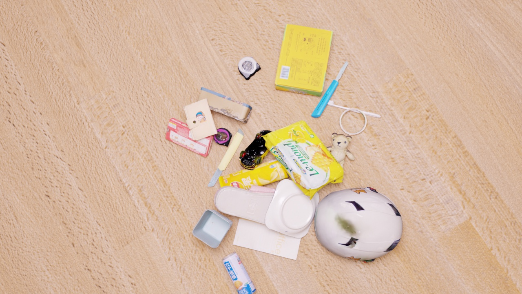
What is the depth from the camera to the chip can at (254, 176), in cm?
118.6
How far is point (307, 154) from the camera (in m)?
1.107
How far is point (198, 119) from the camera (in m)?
1.156
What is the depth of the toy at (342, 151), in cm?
118.1
